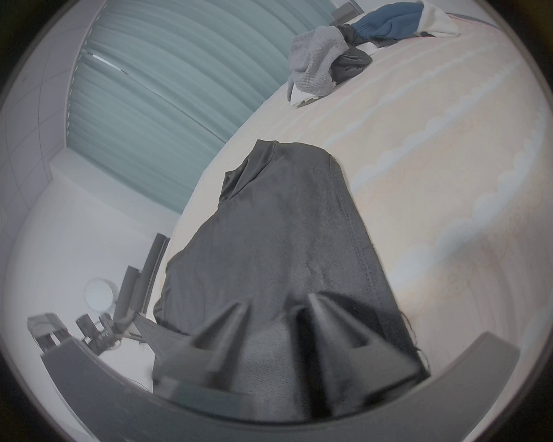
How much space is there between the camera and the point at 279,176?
185mm

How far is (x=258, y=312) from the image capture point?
0.114 m

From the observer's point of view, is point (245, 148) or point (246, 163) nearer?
point (246, 163)

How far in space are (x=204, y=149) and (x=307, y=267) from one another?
6.056ft

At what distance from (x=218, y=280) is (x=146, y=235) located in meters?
2.467

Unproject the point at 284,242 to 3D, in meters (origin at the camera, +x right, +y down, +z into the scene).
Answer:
(0.007, 0.018, 0.129)

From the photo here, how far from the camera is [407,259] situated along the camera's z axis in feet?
0.210

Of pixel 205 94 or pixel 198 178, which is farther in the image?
pixel 198 178

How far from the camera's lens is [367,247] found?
0.083 m

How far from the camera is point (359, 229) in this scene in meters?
0.092

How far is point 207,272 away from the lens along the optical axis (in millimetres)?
218

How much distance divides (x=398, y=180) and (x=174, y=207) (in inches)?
108.84

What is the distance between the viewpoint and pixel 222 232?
0.804 ft

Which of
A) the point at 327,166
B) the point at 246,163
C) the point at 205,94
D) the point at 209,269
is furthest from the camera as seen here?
the point at 205,94

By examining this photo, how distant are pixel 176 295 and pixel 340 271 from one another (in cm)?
35.8

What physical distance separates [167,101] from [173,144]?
488mm

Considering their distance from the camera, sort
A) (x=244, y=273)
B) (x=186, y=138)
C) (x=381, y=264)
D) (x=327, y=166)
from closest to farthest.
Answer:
(x=381, y=264)
(x=327, y=166)
(x=244, y=273)
(x=186, y=138)

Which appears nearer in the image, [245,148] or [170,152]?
[245,148]

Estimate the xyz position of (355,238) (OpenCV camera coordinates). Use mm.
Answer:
(52, 11, 90)

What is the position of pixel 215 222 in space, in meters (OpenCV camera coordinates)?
(-0.123, 0.002, 0.289)

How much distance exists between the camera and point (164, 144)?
136.3 cm

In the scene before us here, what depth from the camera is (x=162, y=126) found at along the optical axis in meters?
1.199

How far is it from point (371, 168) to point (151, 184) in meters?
2.562
